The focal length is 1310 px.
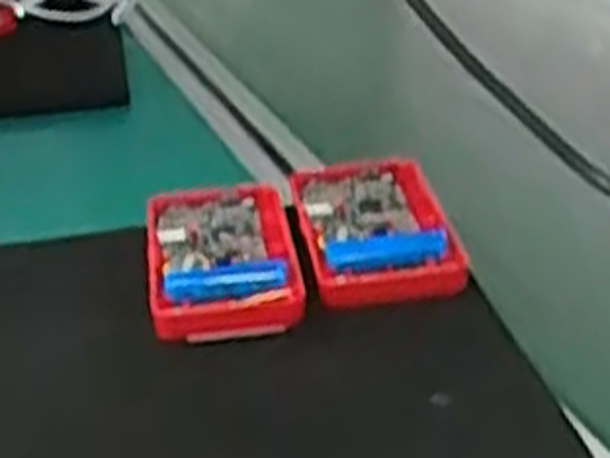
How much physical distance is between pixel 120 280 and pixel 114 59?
430 mm

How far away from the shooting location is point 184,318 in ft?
1.73

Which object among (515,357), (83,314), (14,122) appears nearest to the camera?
(515,357)

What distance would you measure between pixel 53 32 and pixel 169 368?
0.48 m

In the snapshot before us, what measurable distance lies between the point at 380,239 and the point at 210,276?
0.08 metres

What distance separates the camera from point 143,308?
540 mm

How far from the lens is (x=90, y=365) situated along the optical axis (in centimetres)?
50.1

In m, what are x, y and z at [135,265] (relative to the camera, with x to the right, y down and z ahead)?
(-0.074, 0.016, 0.567)

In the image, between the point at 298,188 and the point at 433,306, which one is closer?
the point at 433,306

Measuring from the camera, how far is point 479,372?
0.48 metres

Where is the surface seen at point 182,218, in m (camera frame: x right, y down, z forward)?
(-0.057, -0.005, 0.608)

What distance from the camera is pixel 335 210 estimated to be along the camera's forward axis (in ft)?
2.00

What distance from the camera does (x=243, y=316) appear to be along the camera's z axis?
52.7 cm

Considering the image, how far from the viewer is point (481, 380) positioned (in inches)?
18.79

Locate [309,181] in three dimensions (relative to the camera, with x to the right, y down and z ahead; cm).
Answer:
(0.2, -2.3, 63.5)

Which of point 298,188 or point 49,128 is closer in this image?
point 298,188

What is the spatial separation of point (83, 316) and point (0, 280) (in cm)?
9.0

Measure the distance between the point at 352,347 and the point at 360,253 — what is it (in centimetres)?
4.6

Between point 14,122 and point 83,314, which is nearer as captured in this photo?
point 83,314

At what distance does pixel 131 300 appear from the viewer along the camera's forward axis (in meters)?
0.54

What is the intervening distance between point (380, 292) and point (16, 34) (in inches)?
19.65

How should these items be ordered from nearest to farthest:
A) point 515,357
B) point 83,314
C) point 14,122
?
point 515,357 → point 83,314 → point 14,122

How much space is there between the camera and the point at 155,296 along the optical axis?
1.766 feet
